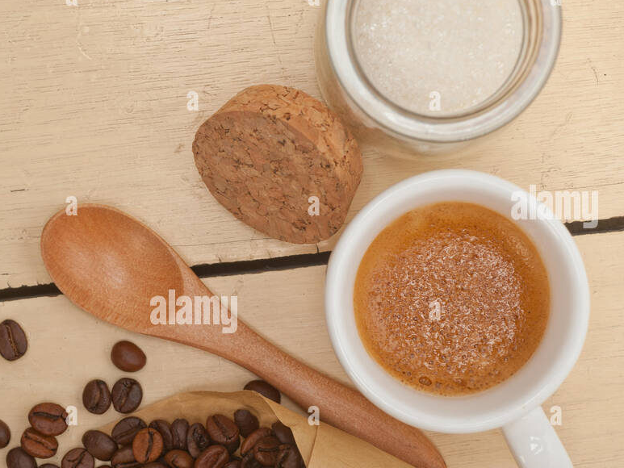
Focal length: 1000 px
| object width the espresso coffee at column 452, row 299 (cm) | 5.3 |
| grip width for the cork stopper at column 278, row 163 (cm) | 4.5 |
